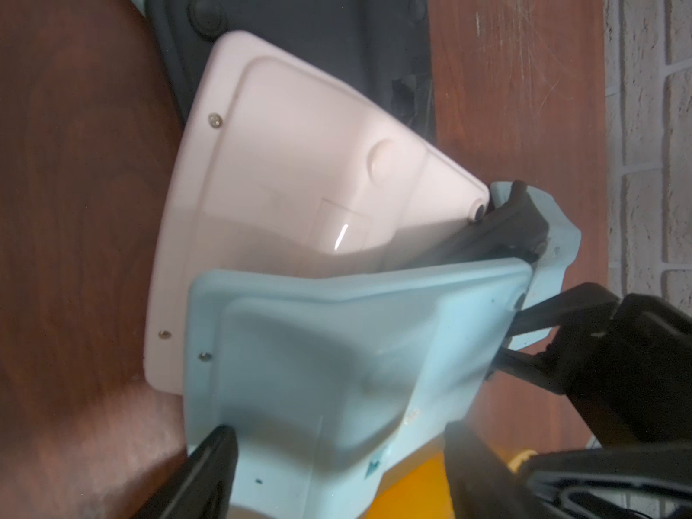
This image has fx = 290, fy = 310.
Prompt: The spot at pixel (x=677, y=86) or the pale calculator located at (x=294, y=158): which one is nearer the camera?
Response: the pale calculator located at (x=294, y=158)

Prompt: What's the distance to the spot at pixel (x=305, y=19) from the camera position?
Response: 0.115 metres

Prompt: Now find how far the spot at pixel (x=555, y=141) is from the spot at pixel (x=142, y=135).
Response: 0.390 metres

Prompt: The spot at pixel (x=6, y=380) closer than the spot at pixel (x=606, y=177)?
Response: yes

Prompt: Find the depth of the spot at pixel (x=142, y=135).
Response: 0.109 metres

